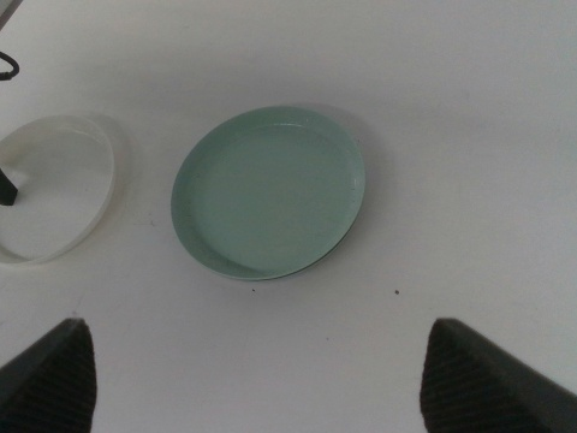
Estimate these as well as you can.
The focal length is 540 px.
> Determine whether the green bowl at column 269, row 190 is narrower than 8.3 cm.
no
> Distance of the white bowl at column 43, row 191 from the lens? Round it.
62 cm
